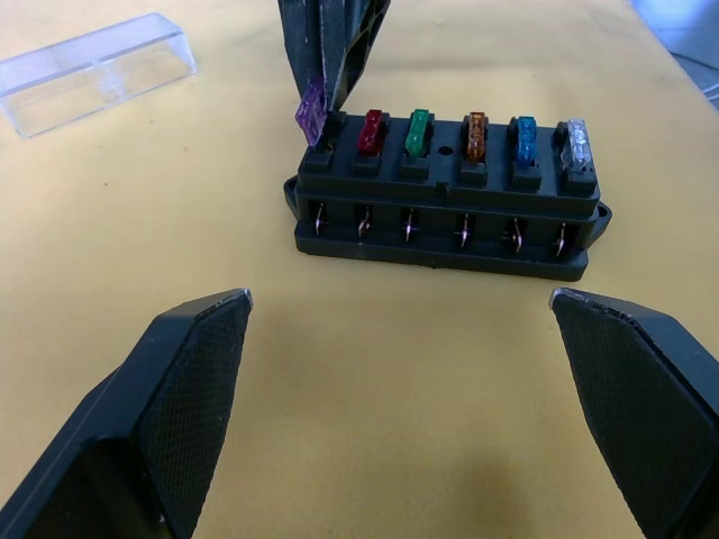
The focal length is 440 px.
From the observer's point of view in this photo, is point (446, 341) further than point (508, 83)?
No

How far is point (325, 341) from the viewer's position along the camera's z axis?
0.134m

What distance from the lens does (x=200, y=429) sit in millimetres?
73

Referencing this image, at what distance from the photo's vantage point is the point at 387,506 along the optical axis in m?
0.104

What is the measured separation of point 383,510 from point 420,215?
85 mm

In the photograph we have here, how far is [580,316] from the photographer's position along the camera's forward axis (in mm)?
91

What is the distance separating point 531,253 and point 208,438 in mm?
111

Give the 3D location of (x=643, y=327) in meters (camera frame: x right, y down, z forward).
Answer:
(0.047, 0.010, 0.072)

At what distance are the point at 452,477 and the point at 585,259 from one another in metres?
0.080

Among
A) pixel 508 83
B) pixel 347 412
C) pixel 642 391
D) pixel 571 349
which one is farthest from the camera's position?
pixel 508 83

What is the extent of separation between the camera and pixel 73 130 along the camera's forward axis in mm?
210

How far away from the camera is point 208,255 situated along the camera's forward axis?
0.522ft

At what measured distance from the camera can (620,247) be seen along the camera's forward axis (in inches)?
6.02

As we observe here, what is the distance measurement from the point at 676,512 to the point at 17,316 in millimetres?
180

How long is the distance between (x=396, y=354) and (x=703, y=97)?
20.3cm

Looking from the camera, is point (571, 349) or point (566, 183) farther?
point (566, 183)

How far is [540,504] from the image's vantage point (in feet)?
0.329

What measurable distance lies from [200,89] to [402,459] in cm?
20.3

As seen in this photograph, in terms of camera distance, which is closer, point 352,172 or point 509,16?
point 352,172

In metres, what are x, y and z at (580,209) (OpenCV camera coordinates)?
(0.067, -0.017, 0.132)

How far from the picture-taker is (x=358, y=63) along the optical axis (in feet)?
0.496

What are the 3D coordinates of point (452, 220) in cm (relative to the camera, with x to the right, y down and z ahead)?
(3.0, -1.4, 14.2)

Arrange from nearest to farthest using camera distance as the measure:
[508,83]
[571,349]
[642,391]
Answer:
[642,391] < [571,349] < [508,83]
